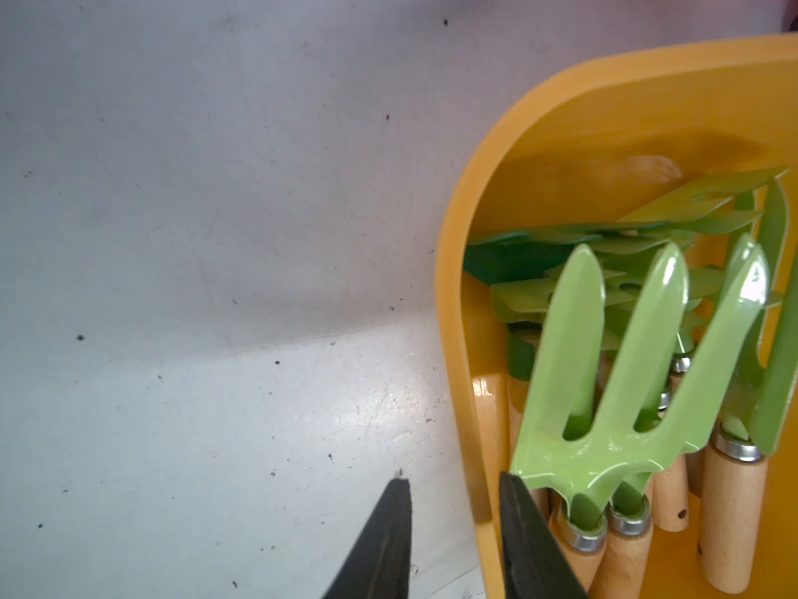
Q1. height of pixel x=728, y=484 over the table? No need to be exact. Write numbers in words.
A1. Thirty-eight millimetres

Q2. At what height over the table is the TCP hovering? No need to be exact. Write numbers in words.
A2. Fifty-nine millimetres

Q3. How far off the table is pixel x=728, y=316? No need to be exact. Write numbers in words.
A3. Fifty-nine millimetres

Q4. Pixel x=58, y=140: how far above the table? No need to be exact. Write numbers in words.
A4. Zero millimetres

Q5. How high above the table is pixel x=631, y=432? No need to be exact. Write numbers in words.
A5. Fifty-two millimetres

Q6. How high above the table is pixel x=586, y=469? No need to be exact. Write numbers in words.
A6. Forty-nine millimetres

